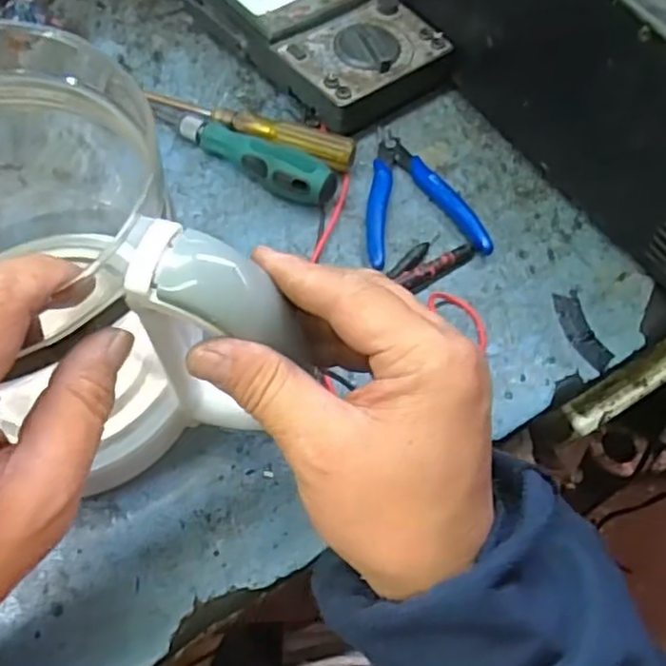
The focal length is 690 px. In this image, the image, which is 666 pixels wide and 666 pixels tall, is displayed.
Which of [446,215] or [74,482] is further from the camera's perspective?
[446,215]

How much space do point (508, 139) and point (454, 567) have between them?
36.2 cm

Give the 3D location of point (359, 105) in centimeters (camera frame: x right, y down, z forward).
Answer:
(1.8, -15.7, 47.7)

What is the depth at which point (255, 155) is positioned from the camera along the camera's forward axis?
456 mm

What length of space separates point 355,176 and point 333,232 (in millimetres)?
50

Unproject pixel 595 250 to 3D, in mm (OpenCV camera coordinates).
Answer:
(177, -55, 466)

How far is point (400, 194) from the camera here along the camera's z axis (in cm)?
48.1

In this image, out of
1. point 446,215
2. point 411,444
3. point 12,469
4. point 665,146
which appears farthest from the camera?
point 446,215

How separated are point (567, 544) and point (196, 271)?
18.3cm

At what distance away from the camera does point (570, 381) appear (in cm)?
42.1

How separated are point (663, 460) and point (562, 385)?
941 millimetres

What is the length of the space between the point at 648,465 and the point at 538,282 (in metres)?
0.916

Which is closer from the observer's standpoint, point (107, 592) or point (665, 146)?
point (107, 592)

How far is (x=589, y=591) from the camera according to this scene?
268 mm

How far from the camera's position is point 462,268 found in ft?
1.501

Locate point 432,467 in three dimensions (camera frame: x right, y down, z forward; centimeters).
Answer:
(3.4, 4.6, 23.5)

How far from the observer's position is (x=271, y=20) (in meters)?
0.486

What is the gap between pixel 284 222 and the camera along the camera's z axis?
1.522 ft

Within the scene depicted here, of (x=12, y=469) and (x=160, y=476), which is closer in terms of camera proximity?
(x=12, y=469)

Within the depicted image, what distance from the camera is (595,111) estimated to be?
426 mm

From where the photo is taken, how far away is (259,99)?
20.41 inches

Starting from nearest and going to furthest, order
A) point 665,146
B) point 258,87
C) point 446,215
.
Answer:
1. point 665,146
2. point 446,215
3. point 258,87

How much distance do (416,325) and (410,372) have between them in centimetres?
1.7
